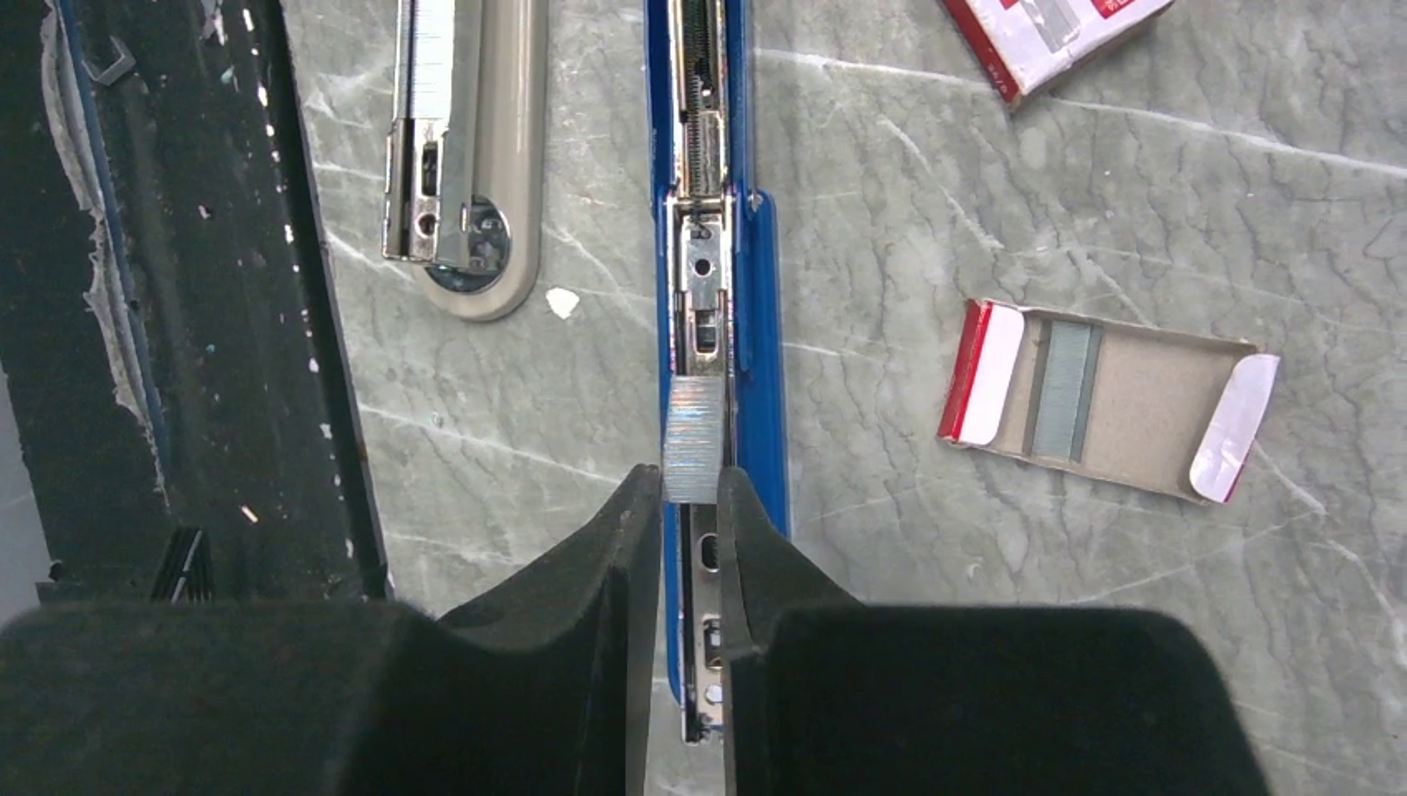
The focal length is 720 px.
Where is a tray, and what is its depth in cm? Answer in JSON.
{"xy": [1147, 407], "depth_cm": 18.4}
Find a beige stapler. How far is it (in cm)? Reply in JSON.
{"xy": [465, 150], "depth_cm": 18.5}
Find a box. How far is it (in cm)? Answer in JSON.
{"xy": [1047, 33], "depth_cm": 16.9}
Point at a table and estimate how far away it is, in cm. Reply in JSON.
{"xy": [500, 431], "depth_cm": 21.7}
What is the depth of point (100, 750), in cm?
3.0
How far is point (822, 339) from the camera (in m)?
0.20
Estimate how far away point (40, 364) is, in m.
0.24
